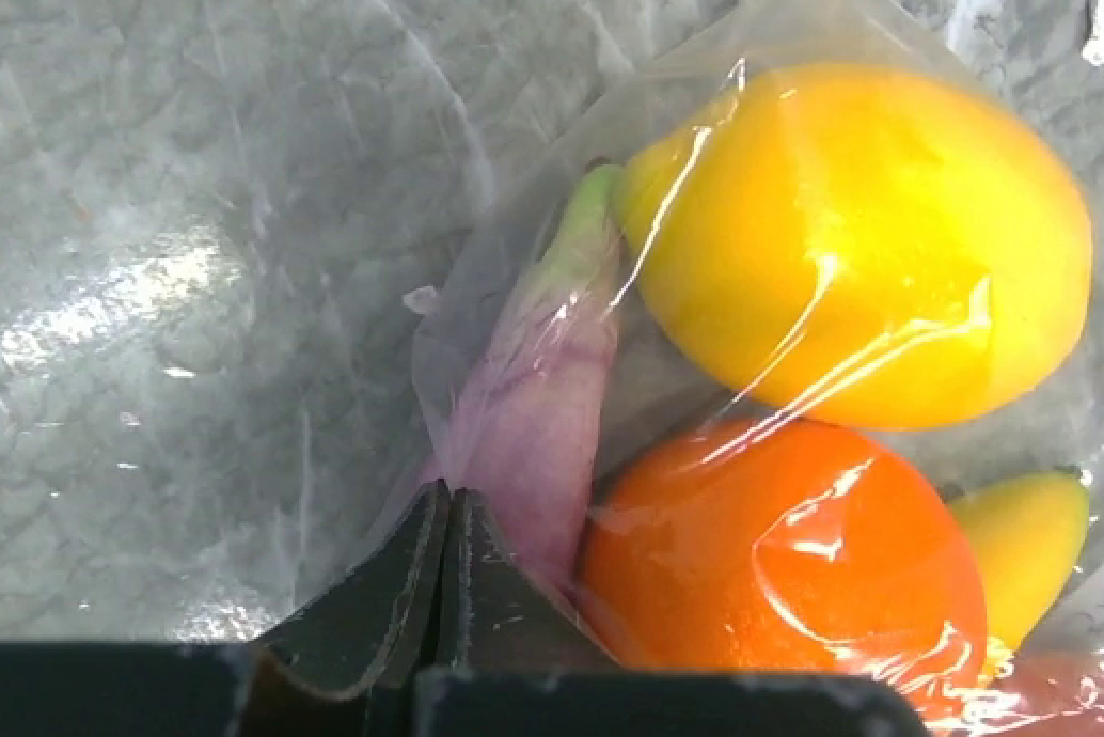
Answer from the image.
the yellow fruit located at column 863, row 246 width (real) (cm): 6
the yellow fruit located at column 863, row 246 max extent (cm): 9
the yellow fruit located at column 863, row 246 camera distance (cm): 13
